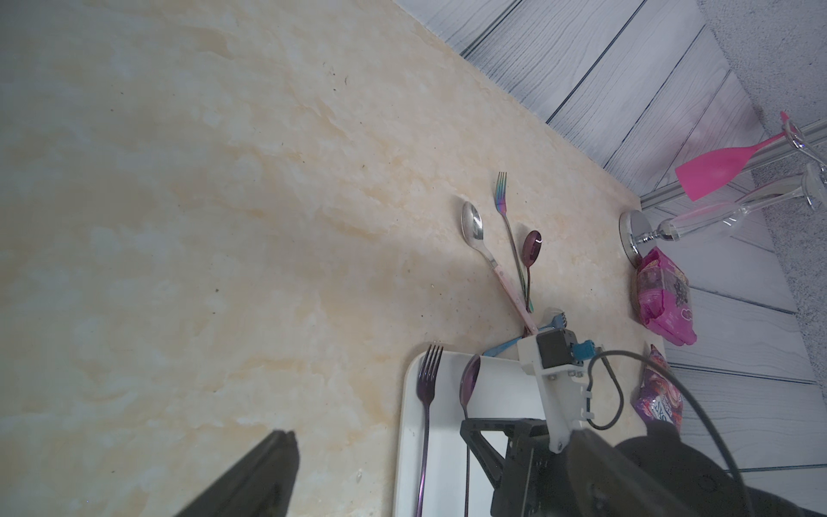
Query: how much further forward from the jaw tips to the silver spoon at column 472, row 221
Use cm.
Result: 32.0 cm
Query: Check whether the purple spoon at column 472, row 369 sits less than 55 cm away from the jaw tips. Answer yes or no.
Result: yes
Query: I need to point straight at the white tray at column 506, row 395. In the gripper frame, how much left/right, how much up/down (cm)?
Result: 11.4 cm right; 22.0 cm down
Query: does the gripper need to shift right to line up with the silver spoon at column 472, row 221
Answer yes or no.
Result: yes
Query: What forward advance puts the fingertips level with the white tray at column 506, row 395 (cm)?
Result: 19.8 cm
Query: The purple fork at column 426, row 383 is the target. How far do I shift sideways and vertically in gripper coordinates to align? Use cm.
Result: 1.0 cm right; 15.7 cm down
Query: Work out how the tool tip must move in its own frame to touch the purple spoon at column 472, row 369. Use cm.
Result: 6.3 cm right; 16.3 cm down; 18.5 cm forward
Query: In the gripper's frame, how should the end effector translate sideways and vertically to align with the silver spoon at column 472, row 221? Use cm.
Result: 7.6 cm right; 4.3 cm down
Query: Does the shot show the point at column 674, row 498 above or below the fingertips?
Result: below
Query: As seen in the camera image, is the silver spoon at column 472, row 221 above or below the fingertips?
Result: above
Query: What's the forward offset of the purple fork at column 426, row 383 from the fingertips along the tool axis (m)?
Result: 0.160 m
